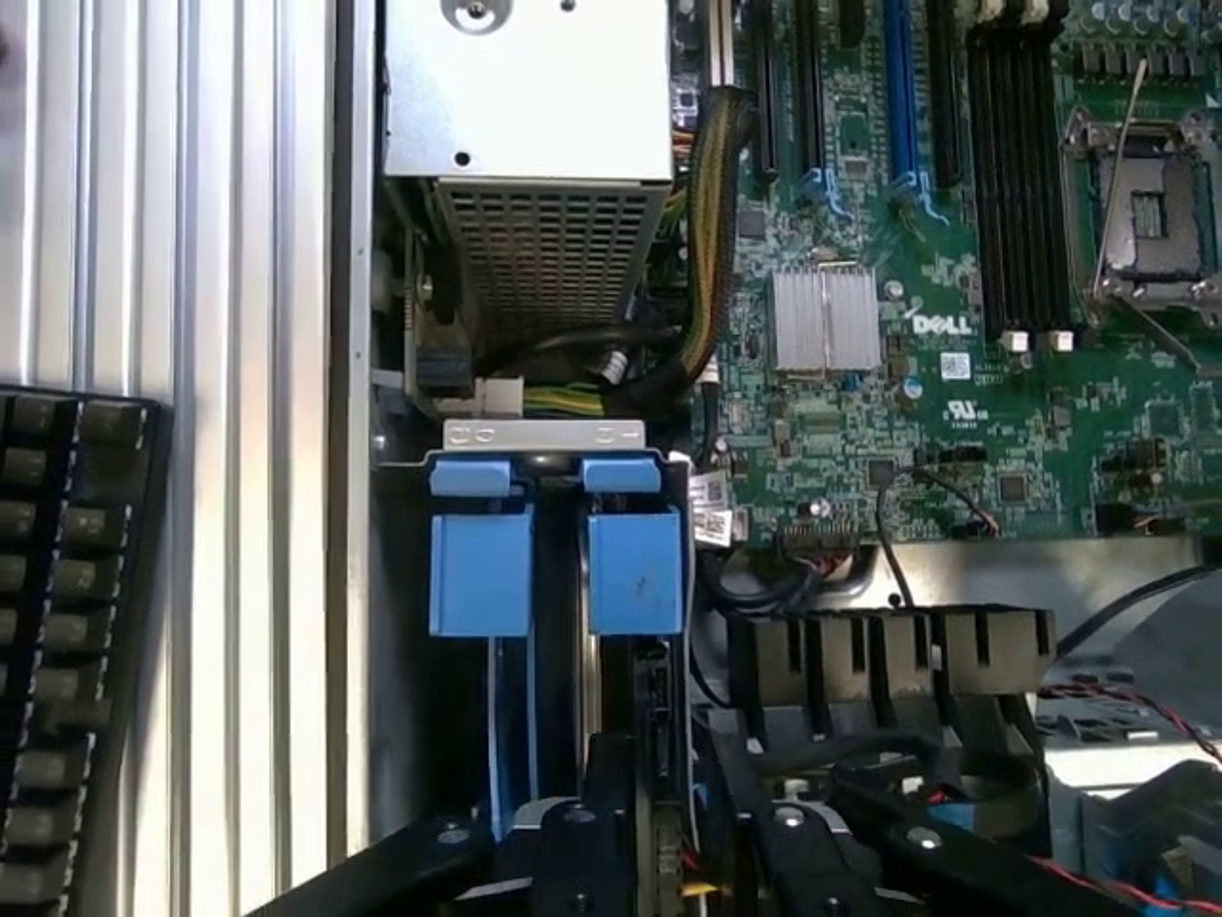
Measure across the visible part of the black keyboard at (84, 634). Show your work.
Real span ≈ 17.2 cm
Opposite edges: (84, 396), (84, 862)
Span in the image = 862 - 396 = 466 px
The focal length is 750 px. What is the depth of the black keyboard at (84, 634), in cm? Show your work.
Distance = focal length · real span / span in the image = 750 · 17.2 / 466 = 27.7 cm
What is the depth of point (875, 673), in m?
0.232
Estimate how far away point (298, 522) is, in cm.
31.3
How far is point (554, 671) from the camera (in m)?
0.192
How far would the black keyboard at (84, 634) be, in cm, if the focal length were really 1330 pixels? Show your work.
Distance = focal length · real span / span in the image = 1330 · 17.2 / 466 = 49.1 cm
